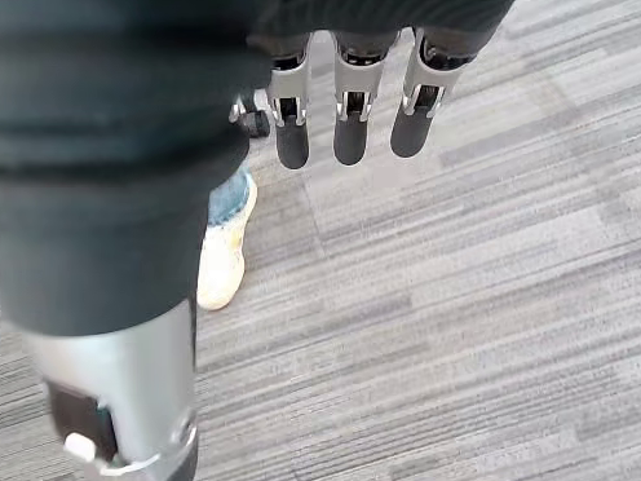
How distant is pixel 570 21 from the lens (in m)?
0.793

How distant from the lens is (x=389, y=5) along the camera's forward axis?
3.15 inches

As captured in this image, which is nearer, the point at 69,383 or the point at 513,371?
the point at 69,383

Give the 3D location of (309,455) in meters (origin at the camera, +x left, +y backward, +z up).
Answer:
(0.014, -0.503, -0.273)

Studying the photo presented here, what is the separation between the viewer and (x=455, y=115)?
2.375 feet

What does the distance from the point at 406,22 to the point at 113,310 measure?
0.077 metres

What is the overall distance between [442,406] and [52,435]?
1.833 ft

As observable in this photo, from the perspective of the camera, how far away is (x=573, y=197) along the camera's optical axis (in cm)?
64.2

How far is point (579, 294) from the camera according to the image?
1.905 ft

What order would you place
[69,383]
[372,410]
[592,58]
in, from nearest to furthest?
1. [69,383]
2. [372,410]
3. [592,58]

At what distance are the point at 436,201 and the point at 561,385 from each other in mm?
295

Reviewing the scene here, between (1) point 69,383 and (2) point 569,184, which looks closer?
(1) point 69,383

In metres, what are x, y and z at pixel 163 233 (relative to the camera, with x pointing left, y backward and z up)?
(0.023, -0.057, 0.001)

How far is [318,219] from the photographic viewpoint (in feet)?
2.140

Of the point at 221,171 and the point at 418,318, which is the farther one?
the point at 418,318

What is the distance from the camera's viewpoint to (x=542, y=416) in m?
0.520

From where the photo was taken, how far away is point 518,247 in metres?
0.613

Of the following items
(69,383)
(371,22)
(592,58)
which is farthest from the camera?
(592,58)

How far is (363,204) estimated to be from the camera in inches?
25.93

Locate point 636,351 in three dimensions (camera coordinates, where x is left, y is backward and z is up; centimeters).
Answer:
(-38.9, -54.8, -13.9)

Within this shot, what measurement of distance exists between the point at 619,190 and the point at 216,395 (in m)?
0.638

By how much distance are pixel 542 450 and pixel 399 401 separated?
16.7 centimetres

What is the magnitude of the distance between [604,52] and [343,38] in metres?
0.810
